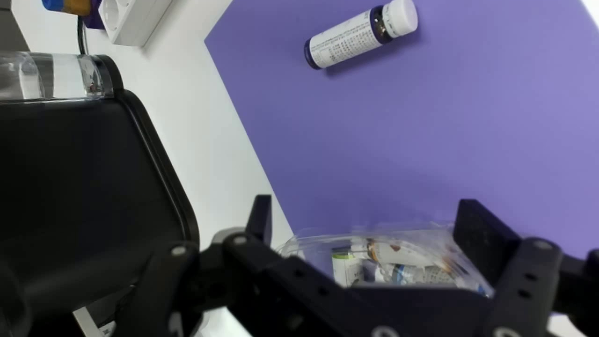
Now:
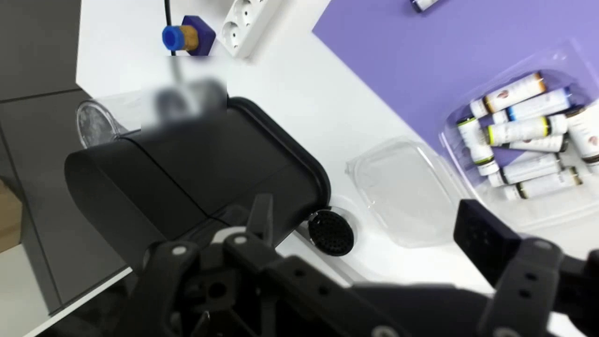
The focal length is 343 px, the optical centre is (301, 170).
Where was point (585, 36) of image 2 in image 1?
[545, 207]
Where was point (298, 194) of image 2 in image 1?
[138, 246]
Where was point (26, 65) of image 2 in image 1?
out of view
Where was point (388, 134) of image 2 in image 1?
hidden
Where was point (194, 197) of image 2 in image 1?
out of view
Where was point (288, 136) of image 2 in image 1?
[168, 163]
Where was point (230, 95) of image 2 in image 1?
[124, 86]
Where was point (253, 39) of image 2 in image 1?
[141, 26]
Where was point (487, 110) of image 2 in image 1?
[370, 256]
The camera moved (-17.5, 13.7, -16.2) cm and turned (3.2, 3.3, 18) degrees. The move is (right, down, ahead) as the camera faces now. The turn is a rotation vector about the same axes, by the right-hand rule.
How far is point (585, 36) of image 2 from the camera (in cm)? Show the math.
Match in image 1: (545, 207)
Lens distortion: small
Without the rotation = (545, 207) rotated by (-3.2, -3.3, -18) degrees = (519, 153)
Parallax in y = 153 - 36 = 117 px
Pixels from centre = 153 - 170 = -17 px
Depth = (focal length * move down - pixels from centre * move ahead) / parallax = (343 * 13.7 - (-17) * (-16.2)) / 117 = (4699.1 - 275.4) / 117 = 4423.7 / 117 = 37.8 cm
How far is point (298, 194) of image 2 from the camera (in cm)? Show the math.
Match in image 1: (138, 246)
Lens distortion: small
Without the rotation = (138, 246) rotated by (-3.2, -3.3, -18) degrees = (147, 321)
Parallax in x = 147 - 298 = -151 px
Pixels from centre = 147 - 301 = -154 px
Depth = (focal length * move right - pixels from centre * move ahead) / parallax = (343 * (-17.5) - (-154) * (-16.2)) / (-151) = (-6002.5 - 2494.8) / (-151) = -8497.3 / (-151) = 56.3 cm
